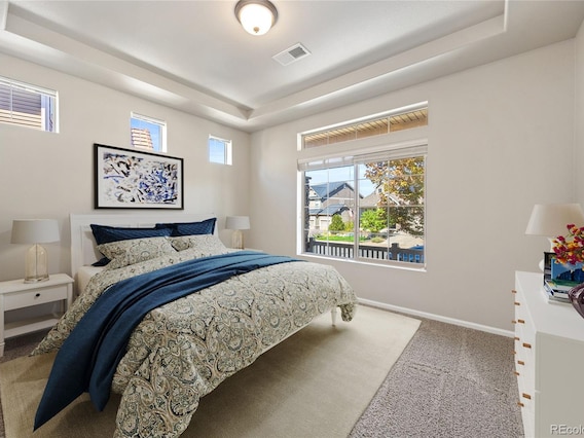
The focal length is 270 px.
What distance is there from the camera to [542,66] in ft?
8.20

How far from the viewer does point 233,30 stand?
2501mm

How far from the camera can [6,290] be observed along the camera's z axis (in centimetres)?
223

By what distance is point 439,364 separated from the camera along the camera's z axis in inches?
87.1

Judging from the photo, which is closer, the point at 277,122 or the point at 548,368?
the point at 548,368

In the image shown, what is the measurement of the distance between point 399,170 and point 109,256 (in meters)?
3.43

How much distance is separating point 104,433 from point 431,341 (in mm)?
2599

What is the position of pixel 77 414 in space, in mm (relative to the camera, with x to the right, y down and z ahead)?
(-1286, 1173, 1603)

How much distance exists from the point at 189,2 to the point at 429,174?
2862 millimetres

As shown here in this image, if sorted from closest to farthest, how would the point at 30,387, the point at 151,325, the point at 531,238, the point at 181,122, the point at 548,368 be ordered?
the point at 548,368 < the point at 151,325 < the point at 30,387 < the point at 531,238 < the point at 181,122

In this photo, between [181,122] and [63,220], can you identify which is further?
[181,122]

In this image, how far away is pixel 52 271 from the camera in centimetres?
283

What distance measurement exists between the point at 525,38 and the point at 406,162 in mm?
1464

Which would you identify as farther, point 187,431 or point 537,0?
point 537,0

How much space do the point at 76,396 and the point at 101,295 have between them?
1.99ft

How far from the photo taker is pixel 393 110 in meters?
3.38

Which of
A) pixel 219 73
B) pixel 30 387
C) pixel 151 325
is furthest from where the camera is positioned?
pixel 219 73

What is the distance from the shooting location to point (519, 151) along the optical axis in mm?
2608

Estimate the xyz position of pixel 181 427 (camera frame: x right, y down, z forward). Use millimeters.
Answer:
(-535, 1004, 1299)

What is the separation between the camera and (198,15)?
2319 mm

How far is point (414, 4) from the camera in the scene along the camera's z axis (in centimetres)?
221

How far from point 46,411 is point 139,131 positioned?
316 cm

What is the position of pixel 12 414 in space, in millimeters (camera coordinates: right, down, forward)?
(-1672, 1172, 1595)
